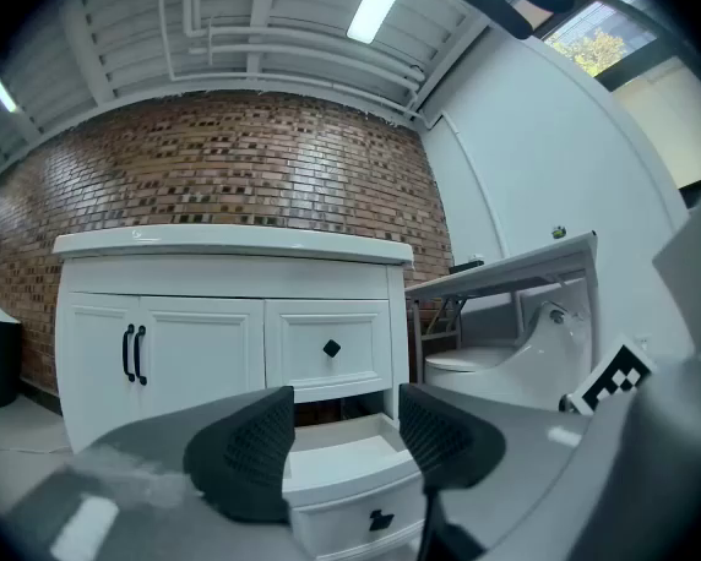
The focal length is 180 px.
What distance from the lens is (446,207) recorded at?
49.36 inches

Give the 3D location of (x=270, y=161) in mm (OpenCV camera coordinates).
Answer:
(-460, -708, 929)

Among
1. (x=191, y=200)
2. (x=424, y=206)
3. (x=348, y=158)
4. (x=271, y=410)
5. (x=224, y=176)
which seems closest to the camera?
(x=271, y=410)

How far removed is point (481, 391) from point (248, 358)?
0.67m

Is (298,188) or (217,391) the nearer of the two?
(217,391)

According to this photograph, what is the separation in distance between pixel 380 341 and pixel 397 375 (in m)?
0.10

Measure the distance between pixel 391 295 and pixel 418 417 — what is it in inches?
15.50

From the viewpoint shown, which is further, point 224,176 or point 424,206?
point 424,206

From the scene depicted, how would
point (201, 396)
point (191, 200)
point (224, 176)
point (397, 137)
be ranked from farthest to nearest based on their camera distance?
point (397, 137) > point (224, 176) > point (191, 200) > point (201, 396)

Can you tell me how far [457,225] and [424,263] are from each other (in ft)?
1.33

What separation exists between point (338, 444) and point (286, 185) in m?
1.12

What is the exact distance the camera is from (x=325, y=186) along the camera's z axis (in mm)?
1001

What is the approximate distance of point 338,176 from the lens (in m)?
1.05

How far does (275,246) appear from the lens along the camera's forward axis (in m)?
0.35

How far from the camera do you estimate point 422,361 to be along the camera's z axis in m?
0.81

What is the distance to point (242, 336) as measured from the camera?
325mm

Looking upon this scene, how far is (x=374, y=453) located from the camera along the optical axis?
33.0cm

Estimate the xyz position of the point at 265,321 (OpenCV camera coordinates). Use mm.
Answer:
(-172, 83, 347)

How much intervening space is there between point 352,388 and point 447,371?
1.325 feet

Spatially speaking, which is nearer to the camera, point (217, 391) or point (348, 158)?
point (217, 391)

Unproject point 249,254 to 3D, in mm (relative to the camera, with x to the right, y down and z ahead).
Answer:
(-213, -58, 358)

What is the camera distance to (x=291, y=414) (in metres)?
0.08

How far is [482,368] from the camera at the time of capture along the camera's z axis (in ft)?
1.59
